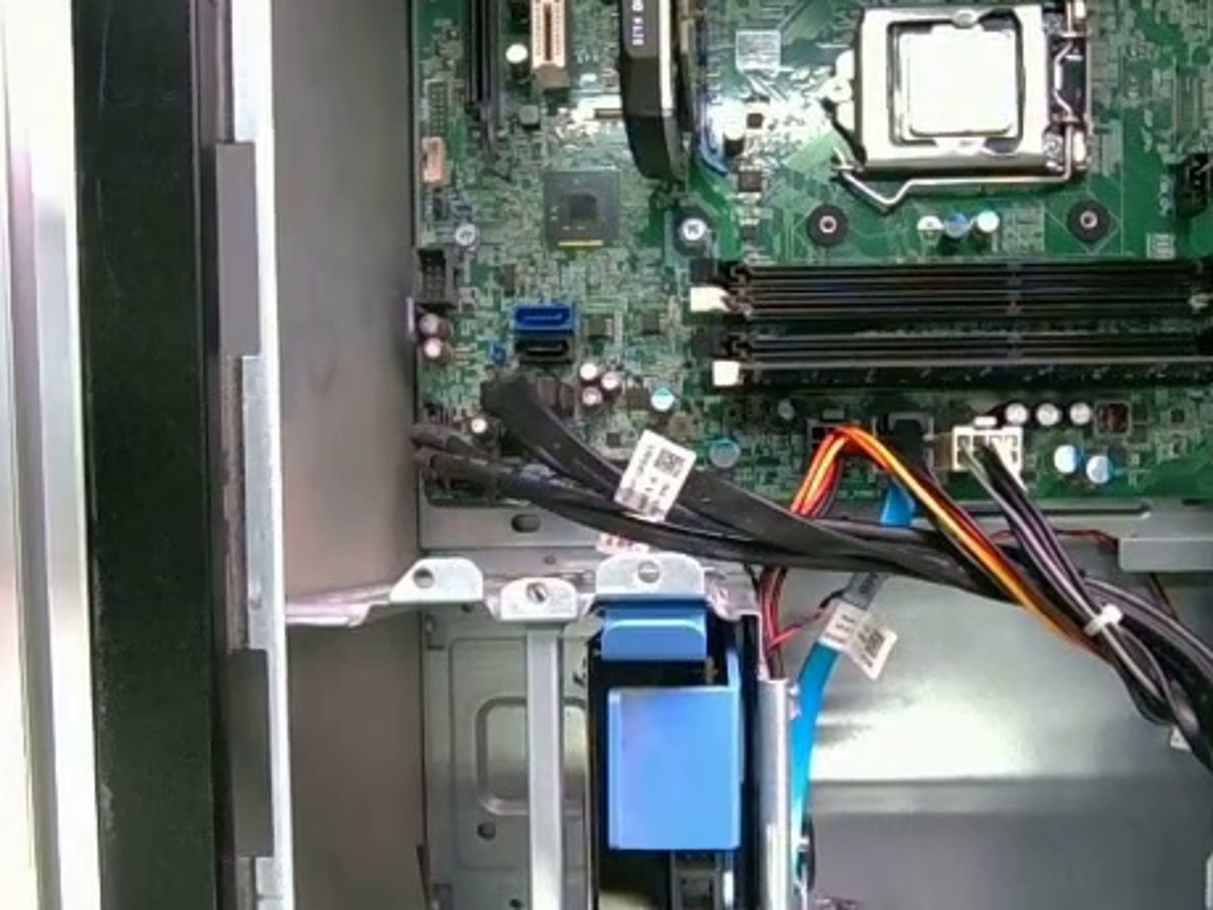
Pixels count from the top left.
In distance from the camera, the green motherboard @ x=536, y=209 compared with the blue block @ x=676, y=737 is farther.
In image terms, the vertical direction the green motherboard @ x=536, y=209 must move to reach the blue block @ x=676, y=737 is down.
